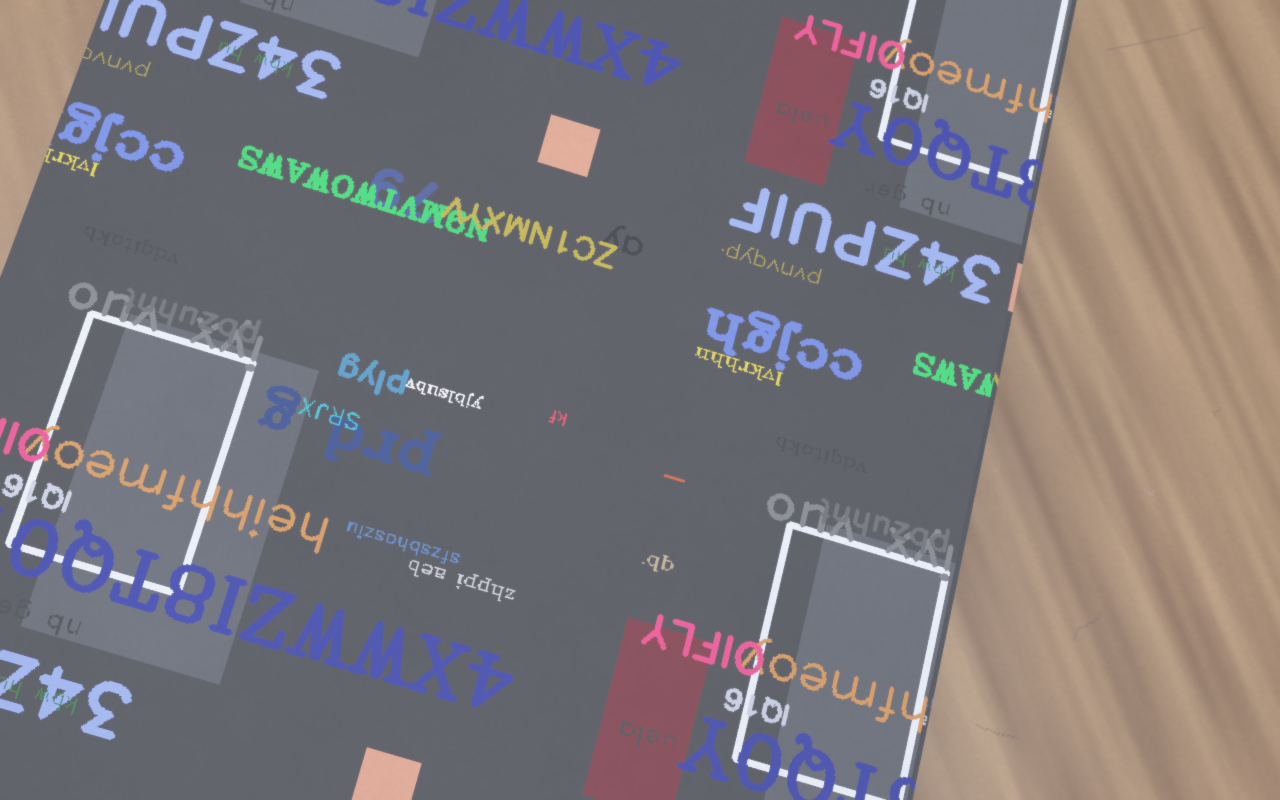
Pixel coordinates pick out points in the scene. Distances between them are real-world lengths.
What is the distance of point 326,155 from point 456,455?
5.2 centimetres

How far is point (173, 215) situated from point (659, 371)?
7.5 centimetres

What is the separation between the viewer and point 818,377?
47.5 cm

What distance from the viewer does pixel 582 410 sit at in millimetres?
465

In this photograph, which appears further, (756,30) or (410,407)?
(756,30)

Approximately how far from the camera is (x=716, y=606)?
0.457m

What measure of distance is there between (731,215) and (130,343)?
0.308ft

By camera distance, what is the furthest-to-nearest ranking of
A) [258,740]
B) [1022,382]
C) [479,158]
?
[1022,382], [479,158], [258,740]

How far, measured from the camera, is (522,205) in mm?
477

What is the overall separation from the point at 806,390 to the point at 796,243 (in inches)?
0.97

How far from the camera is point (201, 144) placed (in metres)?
0.471

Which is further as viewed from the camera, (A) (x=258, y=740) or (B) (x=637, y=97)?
(B) (x=637, y=97)

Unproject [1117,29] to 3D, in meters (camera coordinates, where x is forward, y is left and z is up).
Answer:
(0.543, -0.082, 0.064)

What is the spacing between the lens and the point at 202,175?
469 mm

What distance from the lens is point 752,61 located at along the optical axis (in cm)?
49.6

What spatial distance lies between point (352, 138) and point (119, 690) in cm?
9.4

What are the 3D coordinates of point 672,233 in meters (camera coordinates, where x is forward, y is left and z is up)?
(0.480, -0.005, 0.025)

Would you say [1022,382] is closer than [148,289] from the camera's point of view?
No

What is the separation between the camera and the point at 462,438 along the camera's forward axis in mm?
460

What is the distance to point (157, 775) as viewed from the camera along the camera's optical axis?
0.430 metres

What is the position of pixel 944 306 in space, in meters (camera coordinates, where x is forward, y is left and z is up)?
(0.484, -0.047, 0.014)

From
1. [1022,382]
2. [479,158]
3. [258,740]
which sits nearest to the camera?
[258,740]
